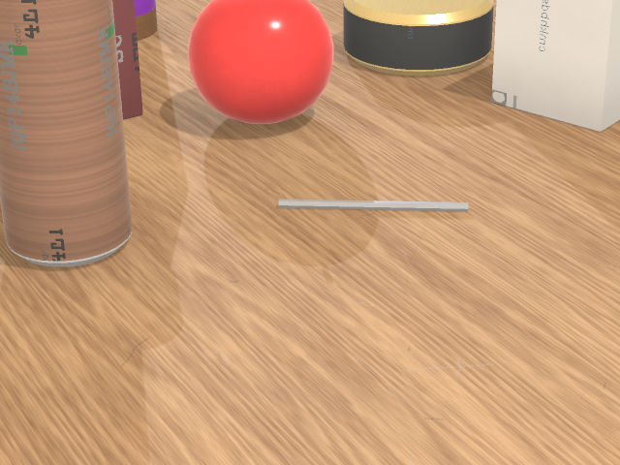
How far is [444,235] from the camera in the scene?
22.10 inches

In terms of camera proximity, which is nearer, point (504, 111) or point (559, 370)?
point (559, 370)

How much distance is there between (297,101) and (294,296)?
0.158m

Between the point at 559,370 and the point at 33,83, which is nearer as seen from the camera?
the point at 559,370

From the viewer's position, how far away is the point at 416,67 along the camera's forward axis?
72.4 cm

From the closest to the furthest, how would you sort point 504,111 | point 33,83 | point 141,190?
point 33,83 < point 141,190 < point 504,111

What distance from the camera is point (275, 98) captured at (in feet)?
2.103

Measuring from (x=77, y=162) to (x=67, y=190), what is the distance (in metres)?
0.012

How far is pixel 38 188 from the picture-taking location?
0.522 m

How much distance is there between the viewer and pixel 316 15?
25.62 inches

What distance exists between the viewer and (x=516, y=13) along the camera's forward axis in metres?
0.663

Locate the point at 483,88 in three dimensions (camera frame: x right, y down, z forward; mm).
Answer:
(94, -78, 712)

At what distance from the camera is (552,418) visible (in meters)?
0.443

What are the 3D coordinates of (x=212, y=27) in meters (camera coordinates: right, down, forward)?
(-0.047, -0.099, 0.639)

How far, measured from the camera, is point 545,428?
1.437ft

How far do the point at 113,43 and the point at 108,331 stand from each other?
0.114 m

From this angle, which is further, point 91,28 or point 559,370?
point 91,28

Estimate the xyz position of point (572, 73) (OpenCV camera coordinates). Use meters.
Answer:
(0.130, -0.079, 0.654)

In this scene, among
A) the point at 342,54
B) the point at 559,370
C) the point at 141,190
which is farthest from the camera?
the point at 342,54

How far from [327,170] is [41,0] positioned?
0.596ft

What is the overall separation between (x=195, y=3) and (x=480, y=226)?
0.353 m

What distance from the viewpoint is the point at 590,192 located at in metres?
0.597

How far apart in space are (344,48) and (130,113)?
14.4 cm
